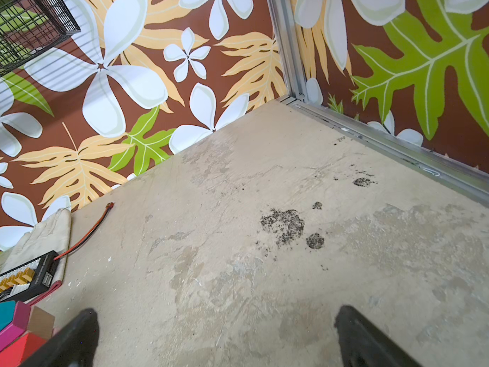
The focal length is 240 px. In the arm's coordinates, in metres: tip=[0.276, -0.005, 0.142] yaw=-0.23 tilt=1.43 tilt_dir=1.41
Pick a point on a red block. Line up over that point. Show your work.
Red block: pixel (10, 358)
Spot straight below the gripper: below the image
Gap right in the image ~ -0.227 m
Gap up in the image ~ 0.042 m
Image right, in the arm's axes = (cos(yaw), sin(yaw)) = (cos(-0.23), sin(-0.23)) = (0.974, -0.228)
Image up, in the arm's axes = (-sin(yaw), cos(yaw)) = (0.228, 0.974)
Move = gap right * image right + gap up * image up = -0.227 * (0.974, -0.228) + 0.042 * (0.228, 0.974) = (-0.212, 0.093) m
Target = tip + move = (0.276, -0.005) + (-0.212, 0.093) = (0.064, 0.088) m
Distance to move = sqrt((-0.212)**2 + 0.093**2) = 0.232 m
Lined up before moving (within 0.02 m)? 0.232 >= 0.02, so no
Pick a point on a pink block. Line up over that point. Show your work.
Pink block: pixel (12, 331)
Spot straight below the gripper: below the image
Gap right in the image ~ -0.229 m
Gap up in the image ~ 0.060 m
Image right, in the arm's axes = (cos(yaw), sin(yaw)) = (cos(-0.23), sin(-0.23)) = (0.974, -0.228)
Image up, in the arm's axes = (-sin(yaw), cos(yaw)) = (0.228, 0.974)
Move = gap right * image right + gap up * image up = -0.229 * (0.974, -0.228) + 0.060 * (0.228, 0.974) = (-0.209, 0.111) m
Target = tip + move = (0.276, -0.005) + (-0.209, 0.111) = (0.067, 0.106) m
Distance to move = sqrt((-0.209)**2 + 0.111**2) = 0.237 m
Lined up before moving (within 0.02 m)? 0.237 >= 0.02, so no
